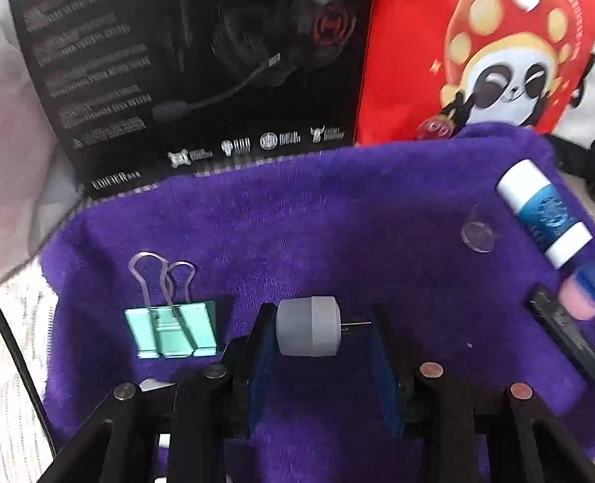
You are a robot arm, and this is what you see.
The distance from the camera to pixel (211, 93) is 6.4 inches.
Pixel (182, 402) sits 2.5 inches from the camera.
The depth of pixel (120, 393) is 2.6 inches.
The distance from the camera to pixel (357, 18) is 5.5 inches.
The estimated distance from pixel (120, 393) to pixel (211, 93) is 6.3 inches.
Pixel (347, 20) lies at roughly 5.5 inches from the camera.
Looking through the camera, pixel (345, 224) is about 6.9 inches away.
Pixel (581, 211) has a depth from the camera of 5.8 inches.
